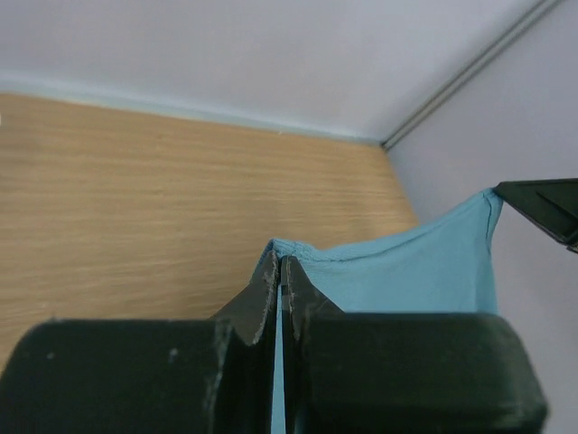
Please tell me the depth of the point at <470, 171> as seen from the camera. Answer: 82.3 cm
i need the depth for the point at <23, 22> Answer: 45.7 cm
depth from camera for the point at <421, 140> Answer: 92.8 cm
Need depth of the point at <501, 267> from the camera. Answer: 76.5 cm
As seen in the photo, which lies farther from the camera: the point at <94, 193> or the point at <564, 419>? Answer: the point at <564, 419>
